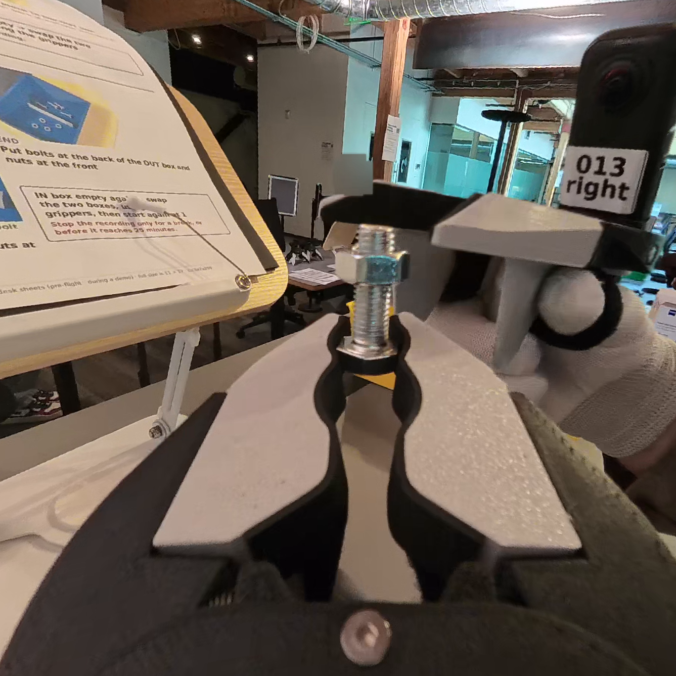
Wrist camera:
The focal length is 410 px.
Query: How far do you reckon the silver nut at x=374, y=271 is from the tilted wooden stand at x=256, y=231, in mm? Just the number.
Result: 290
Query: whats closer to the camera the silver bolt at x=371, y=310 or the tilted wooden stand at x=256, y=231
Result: silver bolt
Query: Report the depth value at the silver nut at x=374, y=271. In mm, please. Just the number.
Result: 98
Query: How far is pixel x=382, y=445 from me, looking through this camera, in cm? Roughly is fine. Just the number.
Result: 42
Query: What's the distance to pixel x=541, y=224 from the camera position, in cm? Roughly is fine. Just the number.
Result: 12
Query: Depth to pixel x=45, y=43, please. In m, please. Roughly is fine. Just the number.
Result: 0.32
